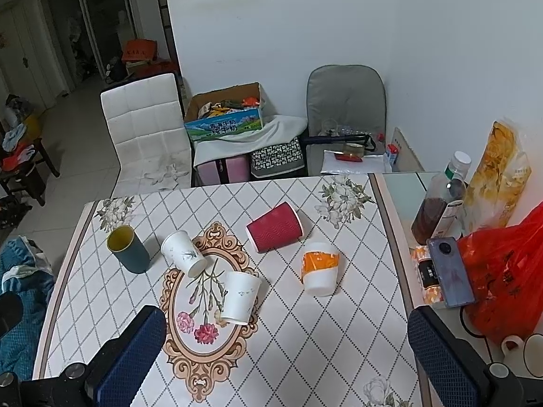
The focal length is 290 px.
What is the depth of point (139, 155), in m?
1.391
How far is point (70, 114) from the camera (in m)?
2.907
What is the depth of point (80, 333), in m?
0.526
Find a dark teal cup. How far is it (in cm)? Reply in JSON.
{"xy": [128, 249], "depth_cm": 56.6}
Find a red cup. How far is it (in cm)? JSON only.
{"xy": [275, 229], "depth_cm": 64.1}
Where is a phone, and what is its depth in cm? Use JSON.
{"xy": [451, 272], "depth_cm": 54.2}
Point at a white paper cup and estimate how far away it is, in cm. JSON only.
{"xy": [184, 253], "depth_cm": 61.0}
